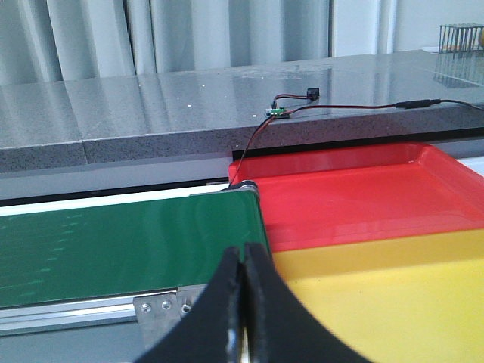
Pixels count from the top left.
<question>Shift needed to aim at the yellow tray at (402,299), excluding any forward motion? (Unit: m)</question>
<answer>Right by 0.146 m, down by 0.160 m</answer>
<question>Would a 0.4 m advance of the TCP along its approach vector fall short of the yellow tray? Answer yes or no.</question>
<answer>No</answer>
